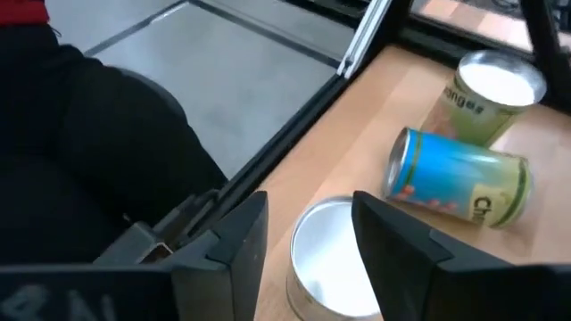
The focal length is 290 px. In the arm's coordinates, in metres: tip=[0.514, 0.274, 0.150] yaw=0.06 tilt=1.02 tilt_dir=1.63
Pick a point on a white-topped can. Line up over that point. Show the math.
White-topped can: at (335, 262)
Going straight down, the gripper lands at: (303, 258)
Offset right in the image ~ 0.017 m
Offset up in the image ~ -0.002 m
Image right, in the arm's axes = (cos(yaw), sin(yaw)) = (cos(0.06), sin(0.06)) = (0.998, 0.060)
Image up, in the arm's axes = (-sin(yaw), cos(yaw)) = (-0.060, 0.998)
Move = offset right * image right + offset up * image up = 0.017 * (0.998, 0.060) + (-0.002) * (-0.060, 0.998) = (0.017, -0.001) m
Target = tip + move = (0.514, 0.274) + (0.017, -0.001) = (0.531, 0.273) m
Length of the move = sqrt(0.017**2 + (-0.001)**2) = 0.017 m
Already lined up (within 0.02 m)? 0.017 < 0.02, so yes
